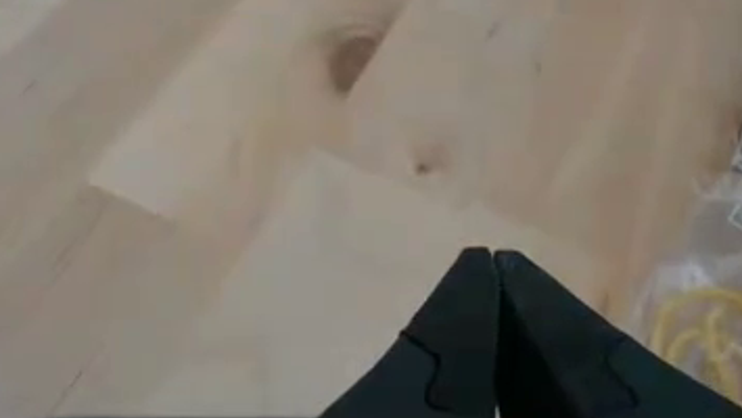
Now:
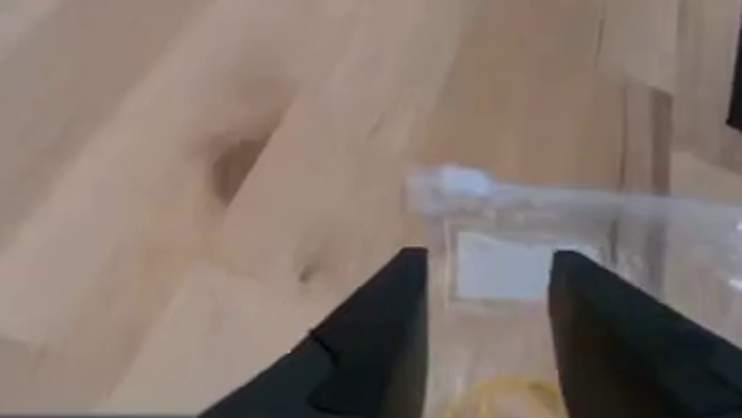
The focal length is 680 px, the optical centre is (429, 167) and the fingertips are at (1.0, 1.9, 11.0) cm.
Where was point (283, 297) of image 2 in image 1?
[401, 188]
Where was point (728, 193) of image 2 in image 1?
out of view
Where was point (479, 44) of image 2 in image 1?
out of view
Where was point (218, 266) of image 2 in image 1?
[335, 154]
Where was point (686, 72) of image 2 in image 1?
out of view
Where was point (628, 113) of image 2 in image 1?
out of view
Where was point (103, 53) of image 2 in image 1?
out of view
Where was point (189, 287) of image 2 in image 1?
[309, 171]
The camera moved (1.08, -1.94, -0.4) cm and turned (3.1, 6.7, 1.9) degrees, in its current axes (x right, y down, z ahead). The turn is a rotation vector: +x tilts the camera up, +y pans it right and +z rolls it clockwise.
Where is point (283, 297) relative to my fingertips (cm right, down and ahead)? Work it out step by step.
Same point in image 1: (401, 188)
Lens distortion: small
Corrected for the turn = (401, 188) rotated by (-3.1, -6.7, -1.9) degrees = (322, 228)
Shift in y = 228 - 297 = -69 px
Pixels from centre = 228 - 167 = 61 px
Depth = (focal length · move down - pixels from centre · move ahead) / shift = (680 · (-1.94) - 61 · (-0.4)) / (-69) = (-1319.2 - (-24.4)) / (-69) = -1294.8 / (-69) = 18.8 cm
Right of the camera = (x - centre x) · depth / focal length = (283 - 429) · 18.8 / 680 = -4.0 cm
Down from the camera = (y - centre y) · depth / focal length = (297 - 167) · 18.8 / 680 = 3.6 cm
Offset = (right, down, depth) - fingertips = (-4.0, 3.6, 18.8) - (1.0, 1.9, 11.0) = (-5.0, 1.7, 7.8) cm
Is that point where the fingertips would close? no
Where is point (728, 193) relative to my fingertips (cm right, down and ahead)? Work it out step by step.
Same point in image 1: out of view, so can't triangulate
Depth ≈ 24.6 cm
Right of the camera = (x - centre x) · depth / focal length = (728 - 429) · 24.6 / 680 = 10.8 cm
Down from the camera = (y - centre y) · depth / focal length = (193 - 167) · 24.6 / 680 = 0.9 cm
Offset = (right, down, depth) - fingertips = (10.8, 0.9, 24.6) - (1.0, 1.9, 11.0) = (9.8, -1.0, 13.6) cm
Is that point where the fingertips would close? no
